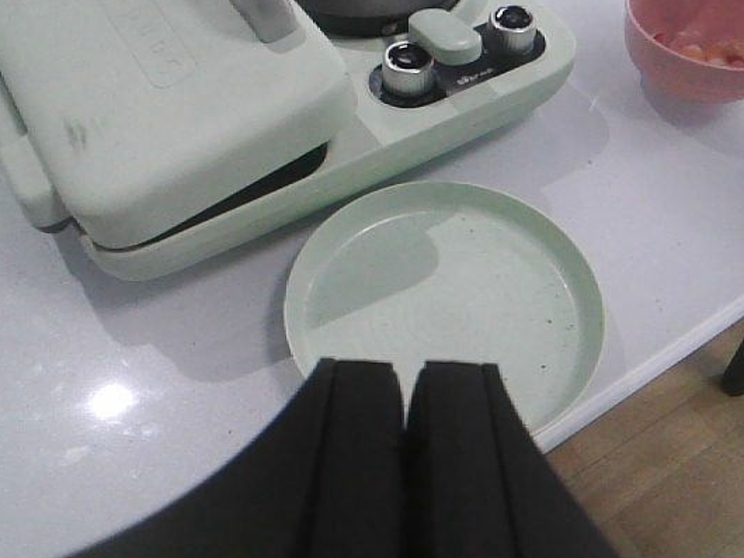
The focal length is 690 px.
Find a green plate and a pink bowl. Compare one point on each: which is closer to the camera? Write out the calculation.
Green plate: pixel (423, 271), depth ≈ 43.0 cm
Pink bowl: pixel (691, 3), depth ≈ 56.3 cm
Depths: 43.0 < 56.3
Closer to the camera: green plate
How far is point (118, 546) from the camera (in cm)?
6.7
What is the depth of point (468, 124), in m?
0.45
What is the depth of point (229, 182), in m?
0.37
